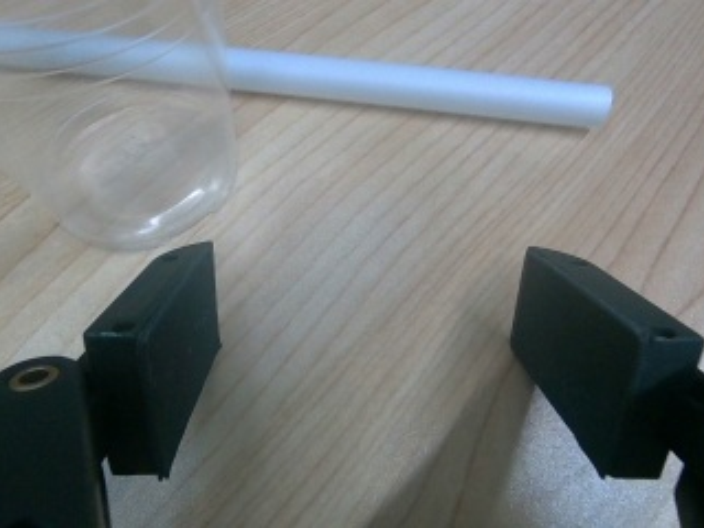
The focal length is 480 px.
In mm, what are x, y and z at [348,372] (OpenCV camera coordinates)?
(-1, 23, 103)

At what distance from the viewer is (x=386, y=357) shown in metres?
0.105

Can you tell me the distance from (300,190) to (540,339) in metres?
0.069

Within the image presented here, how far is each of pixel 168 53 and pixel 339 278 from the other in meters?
0.080

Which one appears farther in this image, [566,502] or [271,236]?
[271,236]

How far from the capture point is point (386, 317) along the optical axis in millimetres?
109

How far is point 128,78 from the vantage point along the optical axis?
0.410 ft

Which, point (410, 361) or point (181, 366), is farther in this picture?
point (410, 361)

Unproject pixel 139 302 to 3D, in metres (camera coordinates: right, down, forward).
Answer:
(-0.031, 0.006, 0.067)

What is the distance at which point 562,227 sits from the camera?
12.4 cm

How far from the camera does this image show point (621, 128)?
141 mm

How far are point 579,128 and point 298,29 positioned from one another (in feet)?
0.301

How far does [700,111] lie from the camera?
0.481 feet

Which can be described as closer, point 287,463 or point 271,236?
point 287,463

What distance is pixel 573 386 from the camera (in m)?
0.078

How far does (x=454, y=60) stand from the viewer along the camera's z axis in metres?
0.151

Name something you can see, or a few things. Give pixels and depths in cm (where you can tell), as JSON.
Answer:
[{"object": "white straw", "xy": [408, 84], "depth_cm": 13.1}, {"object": "clear plastic cup", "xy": [93, 122]}]

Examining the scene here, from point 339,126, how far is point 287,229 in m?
0.037
